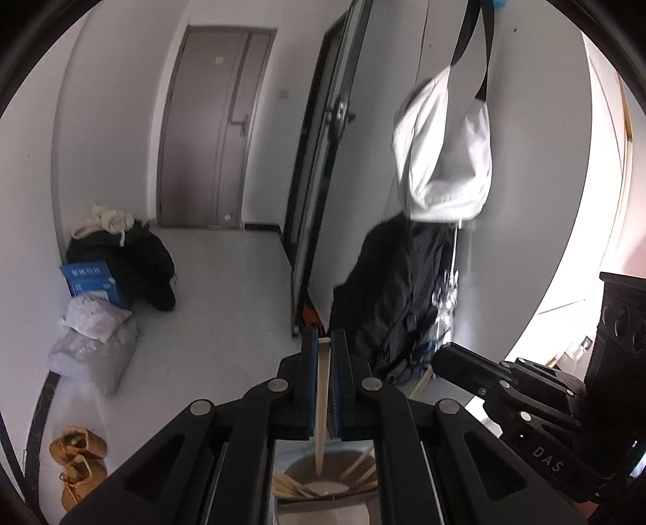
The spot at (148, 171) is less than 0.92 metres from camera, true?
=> No
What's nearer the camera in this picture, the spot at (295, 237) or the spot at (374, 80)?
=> The spot at (374, 80)
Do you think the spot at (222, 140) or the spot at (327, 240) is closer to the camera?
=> The spot at (327, 240)
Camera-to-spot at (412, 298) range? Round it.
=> 0.4 metres
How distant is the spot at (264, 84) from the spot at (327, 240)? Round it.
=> 1.7 metres
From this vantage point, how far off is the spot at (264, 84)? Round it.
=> 1.7 metres
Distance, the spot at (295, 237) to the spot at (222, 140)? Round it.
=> 1.1 metres
